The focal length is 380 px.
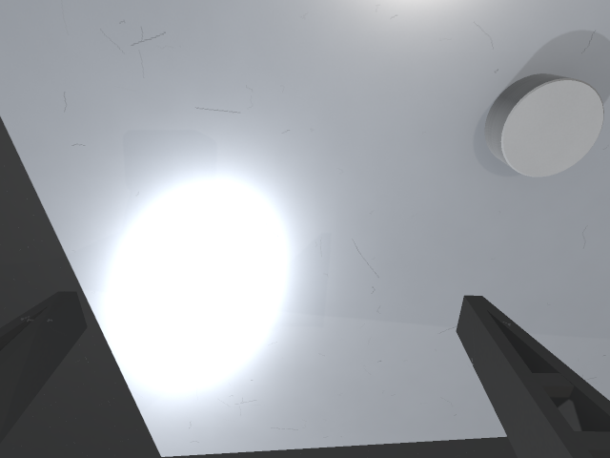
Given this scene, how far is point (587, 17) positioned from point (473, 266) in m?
0.138

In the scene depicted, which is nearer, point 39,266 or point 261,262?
point 261,262

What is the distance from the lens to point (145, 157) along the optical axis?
0.206 metres

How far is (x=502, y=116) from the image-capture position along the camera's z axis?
0.179 meters

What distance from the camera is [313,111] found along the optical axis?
0.194 m

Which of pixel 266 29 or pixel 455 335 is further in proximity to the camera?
pixel 455 335

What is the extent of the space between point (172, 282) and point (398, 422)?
0.213 metres

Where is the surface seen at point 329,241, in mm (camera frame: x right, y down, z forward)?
(15, 8, 230)

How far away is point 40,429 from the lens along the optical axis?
1304 millimetres

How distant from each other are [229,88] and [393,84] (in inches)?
3.20

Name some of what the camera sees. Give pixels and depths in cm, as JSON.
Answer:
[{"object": "cylinder", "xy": [544, 124], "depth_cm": 17.6}]

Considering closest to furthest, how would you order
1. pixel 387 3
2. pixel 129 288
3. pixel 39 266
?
pixel 387 3
pixel 129 288
pixel 39 266

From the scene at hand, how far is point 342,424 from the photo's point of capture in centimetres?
31.0

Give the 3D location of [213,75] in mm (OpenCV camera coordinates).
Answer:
(-45, -75, 186)

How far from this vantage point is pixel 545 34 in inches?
6.97

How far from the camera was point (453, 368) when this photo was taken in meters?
0.280

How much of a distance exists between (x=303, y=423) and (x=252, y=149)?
0.229 m

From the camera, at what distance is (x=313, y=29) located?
6.95 inches
